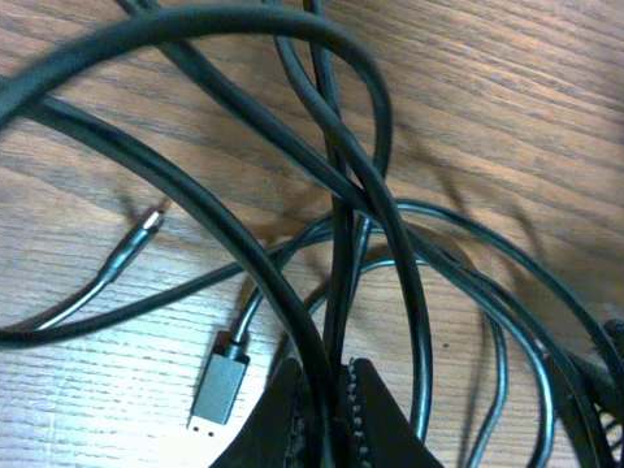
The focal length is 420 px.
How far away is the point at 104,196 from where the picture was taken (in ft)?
0.513

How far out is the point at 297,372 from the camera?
3.36 inches

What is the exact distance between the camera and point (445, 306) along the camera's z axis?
0.595ft

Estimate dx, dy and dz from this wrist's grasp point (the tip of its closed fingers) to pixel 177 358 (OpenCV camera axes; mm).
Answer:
(-55, 14, 70)

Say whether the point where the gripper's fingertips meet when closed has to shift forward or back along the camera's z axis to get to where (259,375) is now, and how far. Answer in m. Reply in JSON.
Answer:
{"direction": "forward", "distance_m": 0.076}

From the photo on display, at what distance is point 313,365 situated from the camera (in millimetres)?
87

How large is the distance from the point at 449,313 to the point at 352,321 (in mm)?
43

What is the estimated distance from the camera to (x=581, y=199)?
18.8 centimetres

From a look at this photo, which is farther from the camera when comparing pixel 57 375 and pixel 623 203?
pixel 623 203

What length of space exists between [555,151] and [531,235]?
0.129ft

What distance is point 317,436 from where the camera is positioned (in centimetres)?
8.4

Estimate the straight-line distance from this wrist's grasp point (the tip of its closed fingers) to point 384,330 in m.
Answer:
0.088

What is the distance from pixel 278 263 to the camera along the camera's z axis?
0.164m

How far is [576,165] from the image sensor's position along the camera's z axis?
0.610ft

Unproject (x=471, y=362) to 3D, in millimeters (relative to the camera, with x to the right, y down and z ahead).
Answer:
(71, 57, 186)

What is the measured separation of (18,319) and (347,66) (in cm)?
15.5

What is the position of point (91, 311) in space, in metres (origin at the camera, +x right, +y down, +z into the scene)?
(-0.082, 0.029, 0.159)

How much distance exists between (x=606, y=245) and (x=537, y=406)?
83 mm

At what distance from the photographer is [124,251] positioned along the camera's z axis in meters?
0.158

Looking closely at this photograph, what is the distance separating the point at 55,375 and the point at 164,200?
0.250ft

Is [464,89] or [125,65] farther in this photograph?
[464,89]

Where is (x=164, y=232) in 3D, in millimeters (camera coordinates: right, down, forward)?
(-55, -1, 161)

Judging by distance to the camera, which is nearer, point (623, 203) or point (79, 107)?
point (79, 107)

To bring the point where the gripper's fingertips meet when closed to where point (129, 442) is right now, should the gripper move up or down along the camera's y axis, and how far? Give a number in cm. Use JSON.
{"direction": "down", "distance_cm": 4.7}

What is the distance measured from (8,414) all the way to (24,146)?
98 mm
